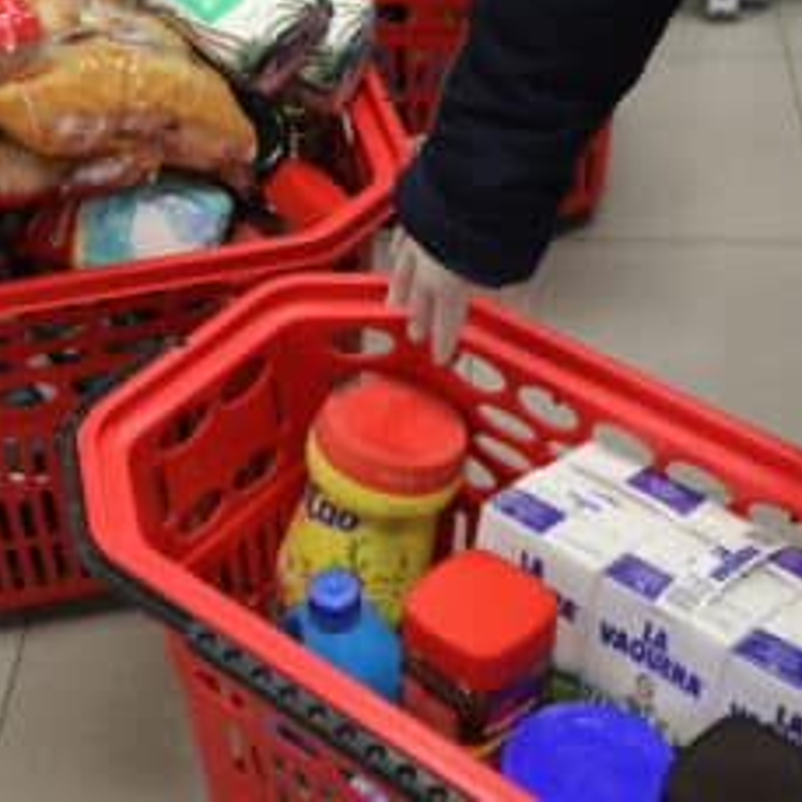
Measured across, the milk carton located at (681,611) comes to 0.08 metres.
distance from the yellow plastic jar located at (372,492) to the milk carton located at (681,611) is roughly 0.20 metres
